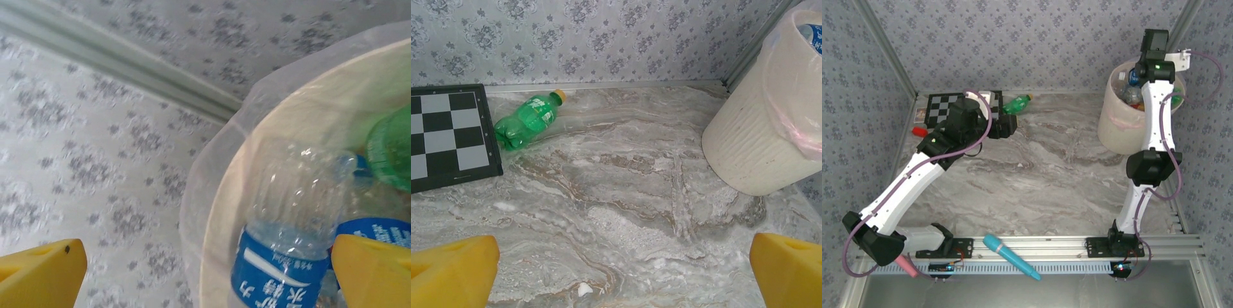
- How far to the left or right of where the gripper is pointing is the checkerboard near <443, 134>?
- 0.285 m left
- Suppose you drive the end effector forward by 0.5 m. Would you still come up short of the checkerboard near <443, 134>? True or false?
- false
